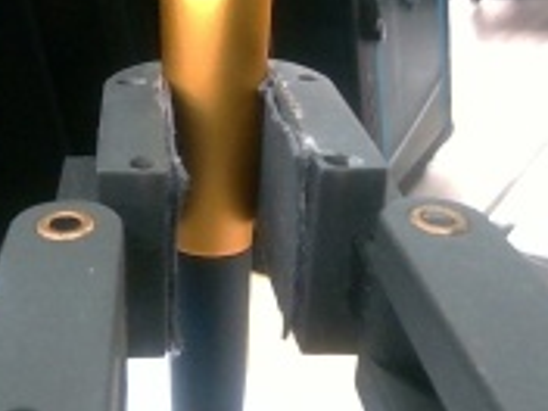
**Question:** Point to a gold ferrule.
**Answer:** [216, 82]

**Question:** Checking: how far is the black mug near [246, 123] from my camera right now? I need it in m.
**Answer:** not in view

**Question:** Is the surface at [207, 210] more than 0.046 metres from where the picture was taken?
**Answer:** yes

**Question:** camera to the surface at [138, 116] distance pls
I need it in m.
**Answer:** 0.089

